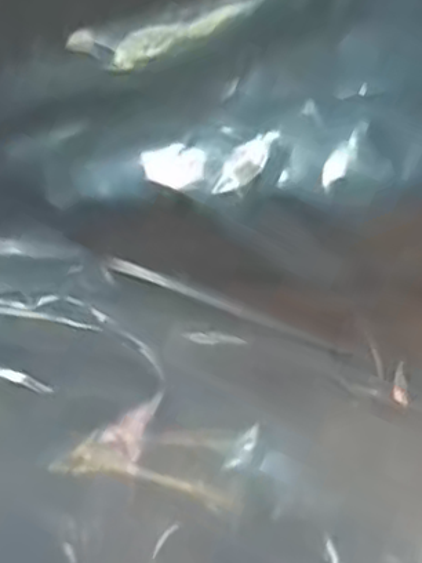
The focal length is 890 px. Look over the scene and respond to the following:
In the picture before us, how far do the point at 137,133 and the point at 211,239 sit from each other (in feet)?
0.166

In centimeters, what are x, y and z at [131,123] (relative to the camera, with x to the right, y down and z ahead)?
(-3.1, -6.2, 34.1)

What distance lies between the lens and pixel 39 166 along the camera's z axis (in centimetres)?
33.8

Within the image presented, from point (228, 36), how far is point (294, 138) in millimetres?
48

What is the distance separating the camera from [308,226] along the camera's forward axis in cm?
35.0

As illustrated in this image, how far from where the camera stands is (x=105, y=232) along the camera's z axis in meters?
0.340

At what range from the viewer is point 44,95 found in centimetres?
34.6

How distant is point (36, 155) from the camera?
0.340 meters

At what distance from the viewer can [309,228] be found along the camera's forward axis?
0.350 meters

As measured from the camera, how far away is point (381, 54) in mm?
342

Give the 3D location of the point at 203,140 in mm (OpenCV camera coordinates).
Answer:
(-3, -55, 341)

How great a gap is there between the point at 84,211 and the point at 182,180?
0.039 m

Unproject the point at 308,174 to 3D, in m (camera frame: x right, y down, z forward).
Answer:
(0.037, -0.042, 0.344)

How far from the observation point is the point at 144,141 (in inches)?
13.39

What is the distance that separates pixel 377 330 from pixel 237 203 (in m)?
0.074

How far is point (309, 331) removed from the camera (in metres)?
0.360

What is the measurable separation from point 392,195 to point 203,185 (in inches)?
2.89

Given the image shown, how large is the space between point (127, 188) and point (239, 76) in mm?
62
